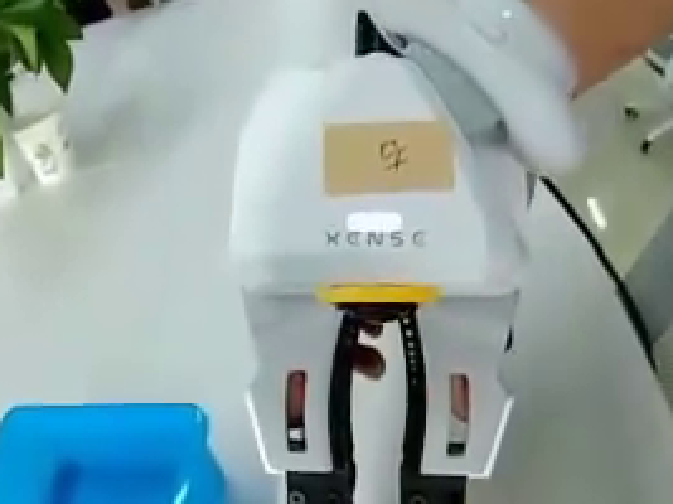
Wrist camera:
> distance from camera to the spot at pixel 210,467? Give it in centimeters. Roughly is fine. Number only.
23
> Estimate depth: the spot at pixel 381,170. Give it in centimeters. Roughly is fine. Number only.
10
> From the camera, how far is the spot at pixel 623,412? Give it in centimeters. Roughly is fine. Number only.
25
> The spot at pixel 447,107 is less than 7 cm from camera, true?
No
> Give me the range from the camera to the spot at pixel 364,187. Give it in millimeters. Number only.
98
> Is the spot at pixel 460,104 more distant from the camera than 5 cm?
Yes
